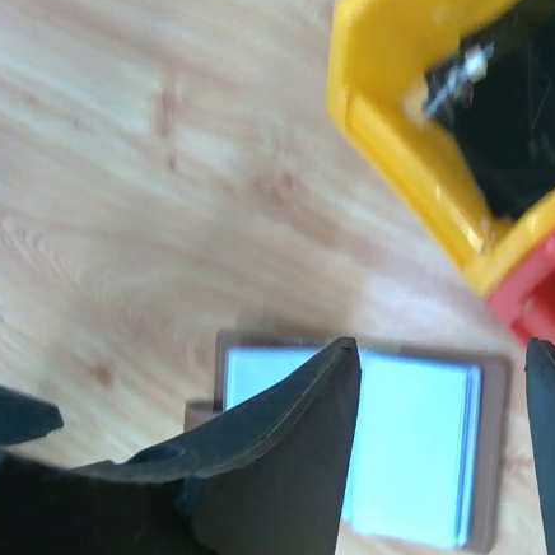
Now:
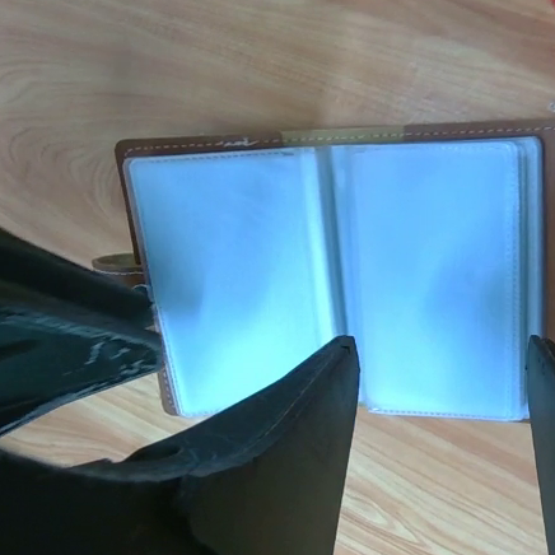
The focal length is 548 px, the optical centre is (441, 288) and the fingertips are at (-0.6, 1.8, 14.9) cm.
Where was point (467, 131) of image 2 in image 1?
[437, 355]
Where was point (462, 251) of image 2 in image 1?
[427, 432]
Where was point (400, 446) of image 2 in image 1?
out of view
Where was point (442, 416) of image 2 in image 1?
[404, 541]
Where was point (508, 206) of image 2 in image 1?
[458, 411]
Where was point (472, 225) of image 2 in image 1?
[435, 416]
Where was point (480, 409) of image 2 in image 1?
[431, 537]
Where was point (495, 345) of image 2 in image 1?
[444, 494]
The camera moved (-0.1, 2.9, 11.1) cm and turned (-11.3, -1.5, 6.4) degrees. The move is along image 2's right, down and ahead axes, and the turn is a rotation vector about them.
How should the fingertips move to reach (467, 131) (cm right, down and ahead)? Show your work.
Match in image 1: (437, 355)
Lens distortion: small
Corrected for the turn = (437, 355) rotated by (11.3, 1.5, -6.4) degrees = (453, 246)
Shift in y = 246 - 131 = 115 px
Pixels from centre = 246 - 288 = -42 px
Depth = (focal length * move down - pixels from centre * move ahead) / shift = (548 * 2.9 - (-42) * 11.1) / 115 = (1589.2 - (-466.2)) / 115 = 2055.4 / 115 = 17.9 cm
Right of the camera = (x - centre x) * depth / focal length = (467 - 441) * 17.9 / 548 = 0.8 cm
Down from the camera = (y - centre y) * depth / focal length = (131 - 288) * 17.9 / 548 = -5.1 cm
Offset = (right, down, depth) - fingertips = (0.8, -5.1, 17.9) - (-0.6, 1.8, 14.9) = (1.4, -6.9, 3.0) cm
Between the fingers? no
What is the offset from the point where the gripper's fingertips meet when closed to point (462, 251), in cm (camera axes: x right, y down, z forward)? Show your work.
Match in image 1: (427, 432)
Lens distortion: small
Corrected for the turn = (427, 432) rotated by (11.3, 1.5, -6.4) degrees = (451, 321)
Shift in y = 321 - 251 = 70 px
Pixels from centre = 321 - 288 = 33 px
Depth = (focal length * move down - pixels from centre * move ahead) / shift = (548 * 2.9 - 33 * 11.1) / 70 = (1589.2 - 366.3) / 70 = 1222.9 / 70 = 17.5 cm
Right of the camera = (x - centre x) * depth / focal length = (462 - 441) * 17.5 / 548 = 0.7 cm
Down from the camera = (y - centre y) * depth / focal length = (251 - 288) * 17.5 / 548 = -1.2 cm
Offset = (right, down, depth) - fingertips = (0.7, -1.2, 17.5) - (-0.6, 1.8, 14.9) = (1.3, -3.0, 2.6) cm
Between the fingers? no
